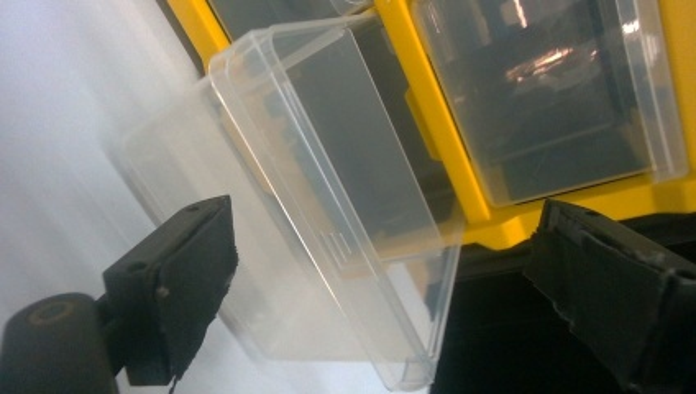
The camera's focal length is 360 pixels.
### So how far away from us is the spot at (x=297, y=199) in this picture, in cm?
About 9.9 cm.

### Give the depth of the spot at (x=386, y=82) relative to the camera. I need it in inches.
About 6.9 in.

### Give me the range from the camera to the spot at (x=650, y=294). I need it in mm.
About 64 mm.

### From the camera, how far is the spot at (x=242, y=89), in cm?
About 8.7 cm.

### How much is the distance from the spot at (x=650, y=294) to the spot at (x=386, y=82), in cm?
About 13.8 cm.

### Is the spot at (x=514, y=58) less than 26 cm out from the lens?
Yes.

